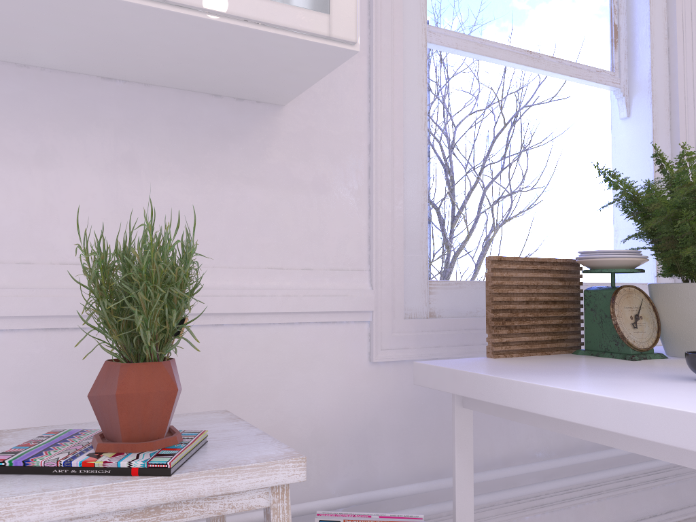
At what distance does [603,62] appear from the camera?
2.30 m

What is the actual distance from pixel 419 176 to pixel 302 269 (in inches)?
18.7

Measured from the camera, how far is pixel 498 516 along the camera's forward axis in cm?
175

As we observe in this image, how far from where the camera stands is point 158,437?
85 cm

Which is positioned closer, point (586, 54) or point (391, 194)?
point (391, 194)

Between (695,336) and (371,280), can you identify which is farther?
(371,280)

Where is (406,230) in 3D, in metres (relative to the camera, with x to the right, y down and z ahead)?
(0.17, -0.09, 1.70)

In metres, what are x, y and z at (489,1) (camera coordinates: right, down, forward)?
(0.48, -0.88, 2.04)

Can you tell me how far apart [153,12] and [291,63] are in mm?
306

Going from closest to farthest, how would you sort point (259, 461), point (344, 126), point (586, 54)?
point (259, 461) → point (344, 126) → point (586, 54)

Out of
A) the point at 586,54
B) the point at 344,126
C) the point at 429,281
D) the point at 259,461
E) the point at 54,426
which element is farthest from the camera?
the point at 586,54

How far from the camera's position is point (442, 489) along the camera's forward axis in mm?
1677

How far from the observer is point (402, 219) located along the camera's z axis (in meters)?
1.66

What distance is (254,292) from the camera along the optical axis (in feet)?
4.68

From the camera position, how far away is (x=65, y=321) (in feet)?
4.07

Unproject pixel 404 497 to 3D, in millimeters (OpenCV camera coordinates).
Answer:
(151, 634, 1619)

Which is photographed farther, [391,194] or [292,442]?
[391,194]

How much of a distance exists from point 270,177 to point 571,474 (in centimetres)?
133

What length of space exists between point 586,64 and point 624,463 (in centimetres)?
144

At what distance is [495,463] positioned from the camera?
1.77 m

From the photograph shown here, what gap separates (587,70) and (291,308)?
152 centimetres

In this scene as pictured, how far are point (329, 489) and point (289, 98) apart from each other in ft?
3.19

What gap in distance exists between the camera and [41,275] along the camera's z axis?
123cm
